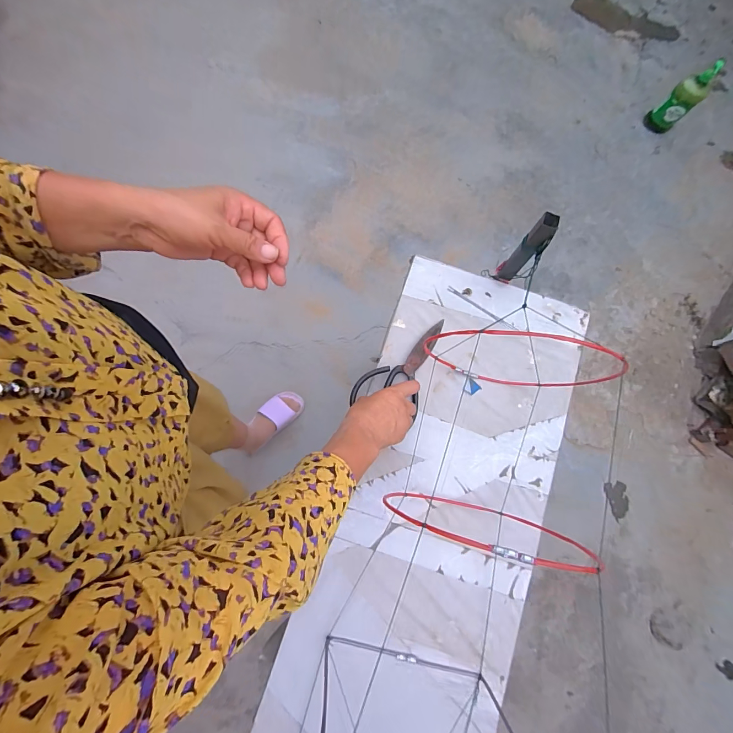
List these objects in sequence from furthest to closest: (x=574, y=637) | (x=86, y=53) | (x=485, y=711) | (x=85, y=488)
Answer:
(x=86, y=53) > (x=574, y=637) > (x=485, y=711) > (x=85, y=488)

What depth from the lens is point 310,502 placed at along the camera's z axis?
314 millimetres

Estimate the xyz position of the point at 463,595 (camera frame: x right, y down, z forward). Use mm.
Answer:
(133, 313, 497)

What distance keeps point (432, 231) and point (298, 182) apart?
549 mm

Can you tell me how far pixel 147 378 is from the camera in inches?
12.20

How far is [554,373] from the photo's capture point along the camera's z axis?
1.846 ft

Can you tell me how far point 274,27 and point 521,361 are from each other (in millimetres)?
1783

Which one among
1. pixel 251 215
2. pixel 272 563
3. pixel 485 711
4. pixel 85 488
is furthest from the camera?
pixel 485 711

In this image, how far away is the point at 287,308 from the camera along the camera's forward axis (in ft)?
4.194

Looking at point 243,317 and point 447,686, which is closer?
point 447,686

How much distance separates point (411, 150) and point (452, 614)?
1.538 metres

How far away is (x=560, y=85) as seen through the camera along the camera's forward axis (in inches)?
61.42

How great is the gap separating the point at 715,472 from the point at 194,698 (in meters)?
1.655

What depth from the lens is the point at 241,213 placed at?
321 millimetres

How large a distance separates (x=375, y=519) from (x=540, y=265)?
1212 millimetres

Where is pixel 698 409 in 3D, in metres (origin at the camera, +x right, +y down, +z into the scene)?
(1.171, 0.151, 1.287)

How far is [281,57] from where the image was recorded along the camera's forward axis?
144.1cm

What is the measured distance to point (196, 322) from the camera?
4.030 ft

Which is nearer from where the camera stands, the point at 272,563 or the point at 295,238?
the point at 272,563

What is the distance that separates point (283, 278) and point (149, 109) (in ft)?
5.519

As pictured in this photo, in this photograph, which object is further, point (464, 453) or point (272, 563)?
point (464, 453)

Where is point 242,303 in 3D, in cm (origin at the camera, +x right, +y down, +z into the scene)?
(-43.1, -21.7, 126.3)

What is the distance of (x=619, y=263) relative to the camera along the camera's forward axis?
1.399m
